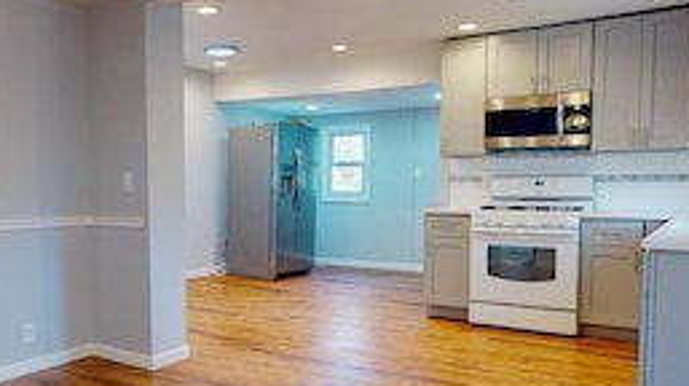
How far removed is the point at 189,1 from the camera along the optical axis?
416cm

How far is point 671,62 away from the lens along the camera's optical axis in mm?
5301

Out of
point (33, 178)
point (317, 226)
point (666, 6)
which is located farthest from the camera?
point (317, 226)

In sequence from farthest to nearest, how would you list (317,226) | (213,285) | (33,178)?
1. (317,226)
2. (213,285)
3. (33,178)

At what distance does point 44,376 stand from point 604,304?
3.84m

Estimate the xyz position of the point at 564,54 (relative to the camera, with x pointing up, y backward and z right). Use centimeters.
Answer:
(102, -559, 155)

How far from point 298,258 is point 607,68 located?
3968 millimetres

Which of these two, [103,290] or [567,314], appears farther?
[567,314]

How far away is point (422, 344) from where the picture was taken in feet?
16.0

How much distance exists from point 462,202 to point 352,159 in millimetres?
2817

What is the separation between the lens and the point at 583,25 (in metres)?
5.52

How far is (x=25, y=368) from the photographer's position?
3735 millimetres

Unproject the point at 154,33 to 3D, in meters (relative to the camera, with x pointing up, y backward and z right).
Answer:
(0.96, -4.01, -1.17)

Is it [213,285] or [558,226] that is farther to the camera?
[213,285]

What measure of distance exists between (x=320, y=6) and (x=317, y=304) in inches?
110

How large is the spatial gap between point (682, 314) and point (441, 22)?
3.00m

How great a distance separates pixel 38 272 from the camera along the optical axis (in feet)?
12.7

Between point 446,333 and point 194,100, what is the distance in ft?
12.7

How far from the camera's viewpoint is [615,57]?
17.9ft

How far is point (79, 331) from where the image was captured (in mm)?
4132

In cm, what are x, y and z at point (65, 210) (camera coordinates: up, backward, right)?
(-11, -405, -178)

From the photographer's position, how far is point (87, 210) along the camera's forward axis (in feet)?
13.8

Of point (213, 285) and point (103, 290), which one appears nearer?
point (103, 290)
